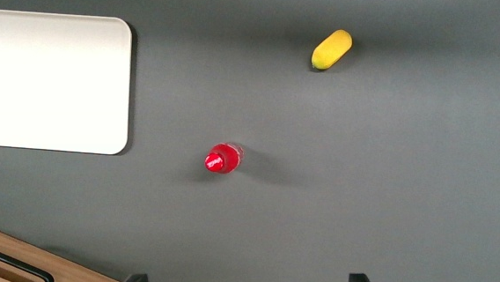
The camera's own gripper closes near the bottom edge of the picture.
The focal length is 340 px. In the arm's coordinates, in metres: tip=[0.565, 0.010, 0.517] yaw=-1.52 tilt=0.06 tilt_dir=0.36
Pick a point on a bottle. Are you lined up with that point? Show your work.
Bottle: pixel (221, 159)
Going straight down, the gripper lands at: (268, 172)
Error right in the picture ≈ -0.064 m
Error up in the picture ≈ 0.036 m
Picture right, in the arm's axes = (cos(yaw), sin(yaw)) = (cos(-1.52), sin(-1.52)) = (0.051, -0.999)
Picture up, in the arm's axes = (-sin(yaw), cos(yaw)) = (0.999, 0.051)
Move = error right × picture right + error up × picture up = -0.064 × (0.051, -0.999) + 0.036 × (0.999, 0.051) = (0.033, 0.066) m
New position = tip + move = (0.565, 0.010) + (0.033, 0.066) = (0.598, 0.076) m
Length of the move = √(0.033² + 0.066²) = 0.074 m
Lined up (within 0.02 m)? 0.074 ≥ 0.02, so no
